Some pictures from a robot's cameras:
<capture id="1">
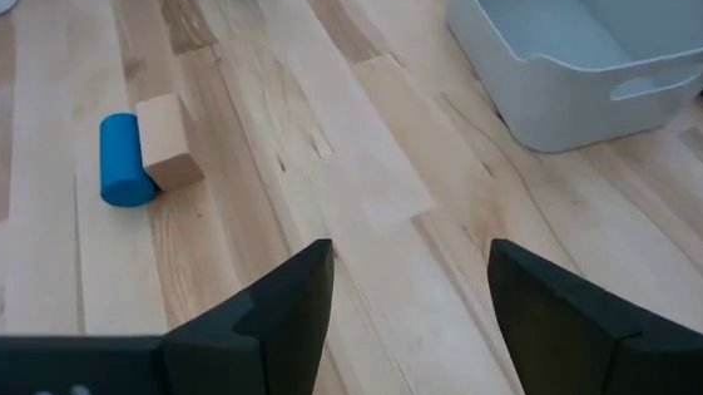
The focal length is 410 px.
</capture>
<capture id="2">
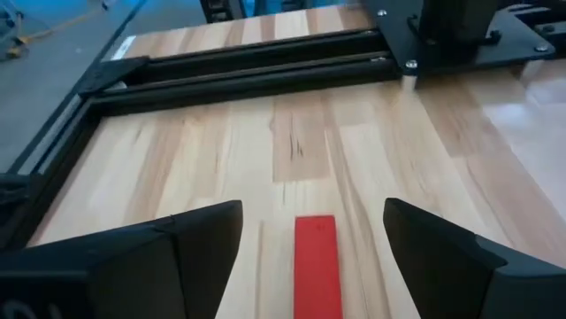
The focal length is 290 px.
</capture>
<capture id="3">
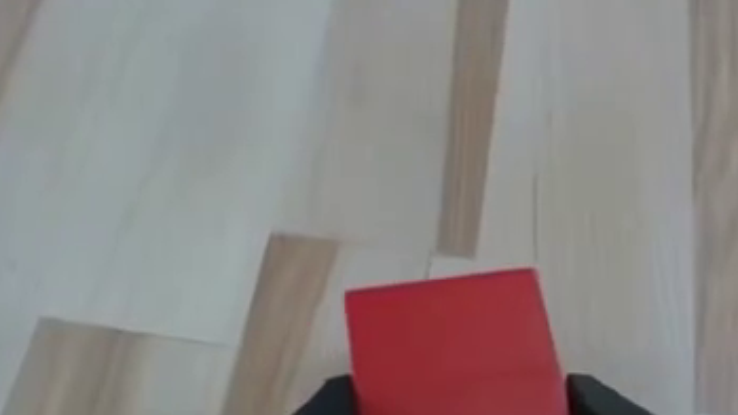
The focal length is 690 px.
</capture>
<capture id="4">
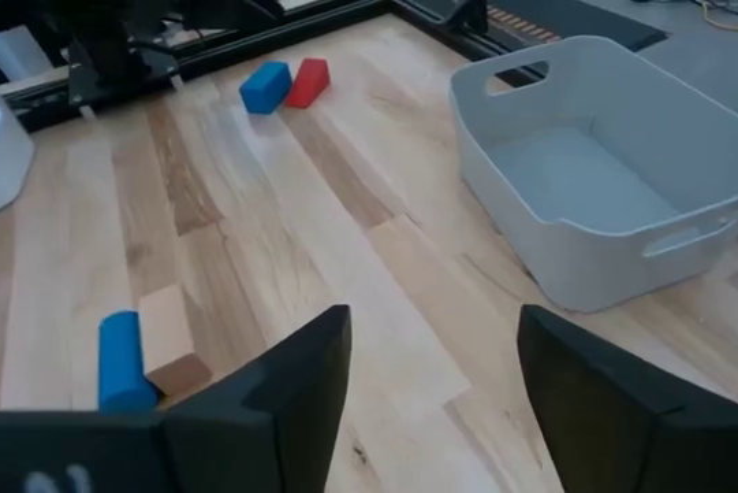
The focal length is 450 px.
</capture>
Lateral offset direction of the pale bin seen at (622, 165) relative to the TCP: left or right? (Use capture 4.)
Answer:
From what I can see, right.
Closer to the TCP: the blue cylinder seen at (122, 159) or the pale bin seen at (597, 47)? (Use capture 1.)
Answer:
the blue cylinder
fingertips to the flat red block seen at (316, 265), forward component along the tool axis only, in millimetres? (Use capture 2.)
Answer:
32 millimetres in the pointing direction.
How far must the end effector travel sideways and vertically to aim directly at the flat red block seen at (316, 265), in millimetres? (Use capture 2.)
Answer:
7 millimetres to the right and 51 millimetres down in the gripper frame.
